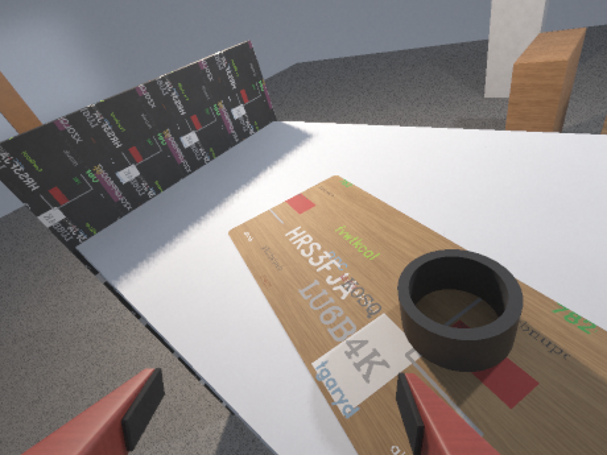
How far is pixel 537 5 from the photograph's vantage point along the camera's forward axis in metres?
1.973

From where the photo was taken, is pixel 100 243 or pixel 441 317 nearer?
pixel 441 317

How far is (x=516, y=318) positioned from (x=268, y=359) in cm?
22.0

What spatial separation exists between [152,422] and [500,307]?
4.272ft

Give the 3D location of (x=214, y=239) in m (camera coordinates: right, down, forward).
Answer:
(-0.145, 0.019, 0.505)

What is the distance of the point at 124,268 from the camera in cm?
51.0

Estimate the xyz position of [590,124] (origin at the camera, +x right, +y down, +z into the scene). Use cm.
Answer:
(172.4, -61.8, 183.0)

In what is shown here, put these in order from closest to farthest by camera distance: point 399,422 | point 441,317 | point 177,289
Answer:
point 399,422
point 441,317
point 177,289

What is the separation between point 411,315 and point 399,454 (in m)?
0.098

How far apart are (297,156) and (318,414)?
0.512 m

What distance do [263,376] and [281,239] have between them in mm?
201

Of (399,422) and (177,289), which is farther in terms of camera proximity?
(177,289)

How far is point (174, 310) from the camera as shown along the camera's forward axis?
1.323 ft

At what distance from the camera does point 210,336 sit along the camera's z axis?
13.96 inches

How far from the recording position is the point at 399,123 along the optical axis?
8.398 feet

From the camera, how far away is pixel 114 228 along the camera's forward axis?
24.88 inches

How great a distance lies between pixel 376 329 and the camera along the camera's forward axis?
1.002 ft

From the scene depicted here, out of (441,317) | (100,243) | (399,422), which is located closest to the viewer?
(399,422)

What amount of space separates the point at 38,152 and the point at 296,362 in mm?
570

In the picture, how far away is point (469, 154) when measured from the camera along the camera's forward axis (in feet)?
1.630

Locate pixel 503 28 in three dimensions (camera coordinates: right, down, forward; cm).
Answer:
(141.1, -140.8, 215.2)

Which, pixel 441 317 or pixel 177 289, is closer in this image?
pixel 441 317

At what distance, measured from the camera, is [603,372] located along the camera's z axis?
229mm
